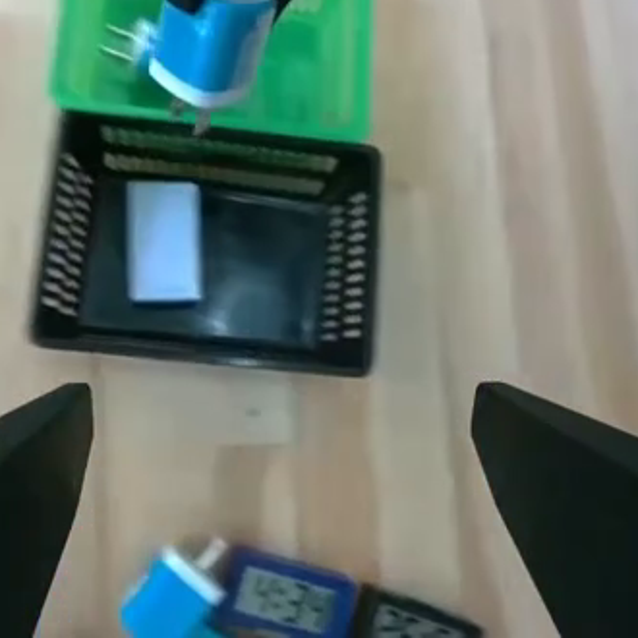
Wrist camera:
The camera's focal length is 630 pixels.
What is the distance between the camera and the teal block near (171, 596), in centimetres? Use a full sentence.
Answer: From the lens, the teal block near (171, 596) is about 28.1 centimetres away.
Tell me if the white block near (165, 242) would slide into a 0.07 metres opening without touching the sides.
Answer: yes
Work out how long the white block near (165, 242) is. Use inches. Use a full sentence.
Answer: Taking its longest dimension, the white block near (165, 242) measures about 2.5 inches.
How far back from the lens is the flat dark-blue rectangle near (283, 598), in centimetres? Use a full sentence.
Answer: Along the camera's viewing axis, the flat dark-blue rectangle near (283, 598) is 30.6 centimetres out.
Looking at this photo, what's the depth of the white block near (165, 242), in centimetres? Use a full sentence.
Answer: Measured from the camera, the white block near (165, 242) is 32.0 centimetres away.
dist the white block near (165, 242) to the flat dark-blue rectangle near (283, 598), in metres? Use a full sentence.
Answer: distance from the white block near (165, 242) to the flat dark-blue rectangle near (283, 598) is roughly 0.186 metres
